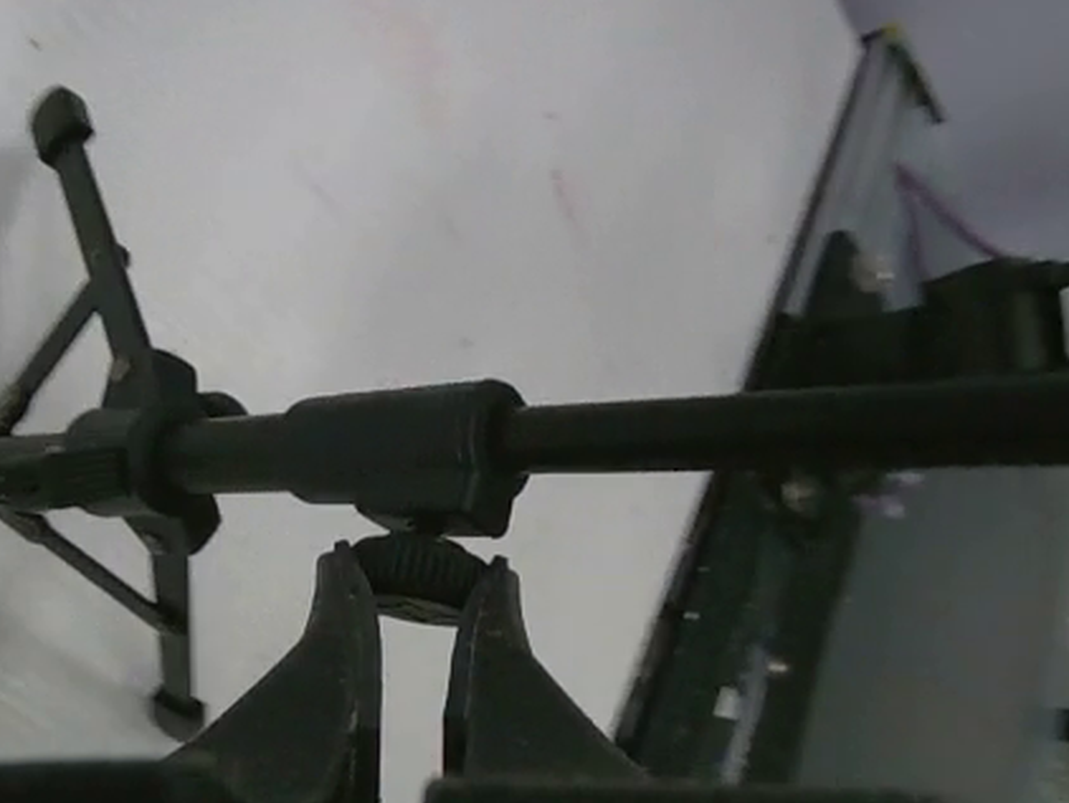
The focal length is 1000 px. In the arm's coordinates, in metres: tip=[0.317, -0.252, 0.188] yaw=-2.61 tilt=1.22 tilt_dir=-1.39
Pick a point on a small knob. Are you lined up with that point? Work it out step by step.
Small knob: pixel (414, 571)
Going straight down, the gripper lands at: (39, 627)
Gap right in the image ≈ -0.011 m (measured in the arm's xy plane; from this camera angle, the point appears right of the landing spot)
Gap up in the image ≈ 0.002 m
Image right, in the arm's axes = (cos(yaw), sin(yaw)) = (cos(-2.61), sin(-2.61)) = (-0.862, -0.507)
Image up, in the arm's axes = (-sin(yaw), cos(yaw)) = (0.507, -0.862)
Move = gap right · image right + gap up · image up = -0.011 · (-0.862, -0.507) + 0.002 · (0.507, -0.862) = (0.010, 0.004) m
Goal = tip + move = (0.317, -0.252) + (0.010, 0.004) = (0.327, -0.248) m
Distance to move = √(0.010² + 0.004²) = 0.011 m
Lined up (within 0.02 m)? 0.011 < 0.02, so yes
